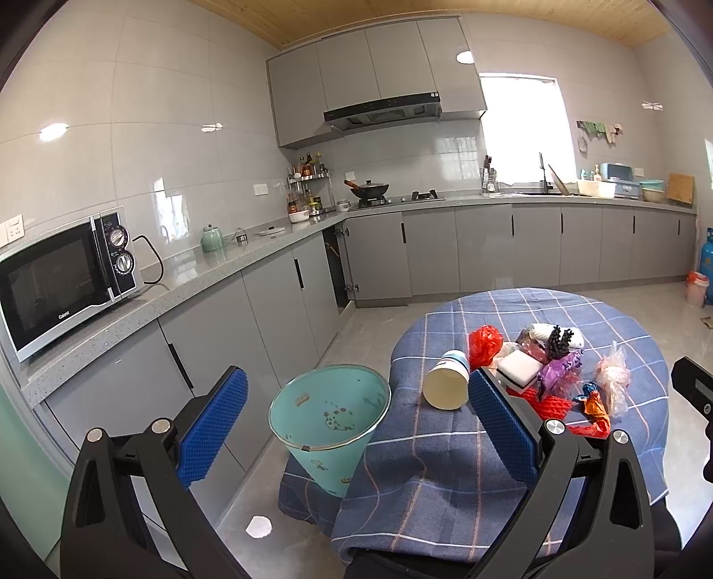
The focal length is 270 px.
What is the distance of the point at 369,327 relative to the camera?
6.419ft

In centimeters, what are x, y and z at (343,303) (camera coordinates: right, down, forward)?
(-10.5, 8.4, 218.1)

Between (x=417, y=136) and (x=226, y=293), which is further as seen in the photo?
(x=417, y=136)

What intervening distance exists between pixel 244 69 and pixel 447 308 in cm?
240.6

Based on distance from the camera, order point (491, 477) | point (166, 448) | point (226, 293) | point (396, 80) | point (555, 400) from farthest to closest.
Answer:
1. point (396, 80)
2. point (226, 293)
3. point (555, 400)
4. point (491, 477)
5. point (166, 448)

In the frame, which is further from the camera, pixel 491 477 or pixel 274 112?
pixel 274 112

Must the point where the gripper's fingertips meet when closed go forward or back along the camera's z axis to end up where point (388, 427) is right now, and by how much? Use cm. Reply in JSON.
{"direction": "forward", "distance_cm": 24.3}

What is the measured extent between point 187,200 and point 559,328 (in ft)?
5.480

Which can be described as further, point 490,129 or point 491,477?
point 490,129

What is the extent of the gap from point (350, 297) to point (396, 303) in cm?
38.7

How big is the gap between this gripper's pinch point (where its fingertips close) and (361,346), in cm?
163.0

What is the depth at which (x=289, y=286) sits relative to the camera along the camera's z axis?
1260mm

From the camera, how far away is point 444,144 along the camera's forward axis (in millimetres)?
2121

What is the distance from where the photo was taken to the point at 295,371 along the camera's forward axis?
1.267m

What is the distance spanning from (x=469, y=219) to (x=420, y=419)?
1.763m

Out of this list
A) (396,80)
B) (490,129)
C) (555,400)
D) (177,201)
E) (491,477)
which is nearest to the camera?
(491,477)

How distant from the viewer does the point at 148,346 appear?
0.538 m

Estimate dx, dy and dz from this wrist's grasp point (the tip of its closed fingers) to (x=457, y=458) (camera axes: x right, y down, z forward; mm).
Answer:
(126, 174, 153)

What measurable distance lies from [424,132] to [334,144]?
0.848 metres

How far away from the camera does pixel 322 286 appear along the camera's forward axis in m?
1.617

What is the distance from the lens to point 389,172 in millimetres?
2333

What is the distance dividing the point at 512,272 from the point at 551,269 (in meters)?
0.352

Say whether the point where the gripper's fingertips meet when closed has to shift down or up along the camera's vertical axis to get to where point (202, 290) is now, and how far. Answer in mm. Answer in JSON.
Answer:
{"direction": "up", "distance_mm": 42}

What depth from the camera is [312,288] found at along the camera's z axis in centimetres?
148.6

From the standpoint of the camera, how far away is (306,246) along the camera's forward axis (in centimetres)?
144.5

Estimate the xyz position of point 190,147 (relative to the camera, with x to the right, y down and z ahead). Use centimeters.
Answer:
(-98.4, -85.6, 123.6)

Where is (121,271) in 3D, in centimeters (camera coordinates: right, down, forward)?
(-65.7, -6.0, 55.8)
